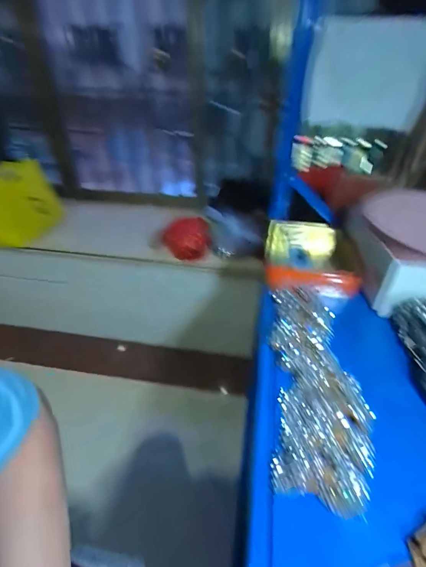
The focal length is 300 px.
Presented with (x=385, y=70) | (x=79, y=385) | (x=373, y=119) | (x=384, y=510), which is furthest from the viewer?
(x=79, y=385)

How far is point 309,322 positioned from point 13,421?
0.457 metres

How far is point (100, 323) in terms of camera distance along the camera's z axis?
4.389ft

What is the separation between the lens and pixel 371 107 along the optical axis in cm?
79.8

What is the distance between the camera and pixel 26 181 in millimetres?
1148

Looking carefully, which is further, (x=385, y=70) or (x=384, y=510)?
(x=385, y=70)

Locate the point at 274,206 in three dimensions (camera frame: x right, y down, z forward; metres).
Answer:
(0.184, -0.233, 0.912)

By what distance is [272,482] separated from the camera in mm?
353

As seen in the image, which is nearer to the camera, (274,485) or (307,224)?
(274,485)

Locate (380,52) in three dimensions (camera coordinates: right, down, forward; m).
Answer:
(0.384, -0.528, 0.695)

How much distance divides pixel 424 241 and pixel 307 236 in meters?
0.270

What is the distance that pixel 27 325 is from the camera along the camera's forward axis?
1405mm

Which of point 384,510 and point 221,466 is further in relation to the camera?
point 221,466

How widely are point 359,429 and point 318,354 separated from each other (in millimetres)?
119

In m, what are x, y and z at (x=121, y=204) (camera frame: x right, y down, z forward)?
(-0.451, -0.389, 1.494)

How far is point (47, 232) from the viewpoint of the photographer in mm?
1369

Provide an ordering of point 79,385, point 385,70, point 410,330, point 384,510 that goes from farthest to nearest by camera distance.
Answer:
point 79,385 → point 385,70 → point 410,330 → point 384,510

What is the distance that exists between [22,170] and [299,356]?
1.219 meters

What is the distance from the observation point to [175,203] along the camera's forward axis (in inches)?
57.48

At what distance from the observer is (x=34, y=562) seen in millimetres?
225

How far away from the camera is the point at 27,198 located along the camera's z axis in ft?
3.925

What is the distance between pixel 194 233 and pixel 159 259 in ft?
0.520

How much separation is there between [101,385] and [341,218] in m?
1.116
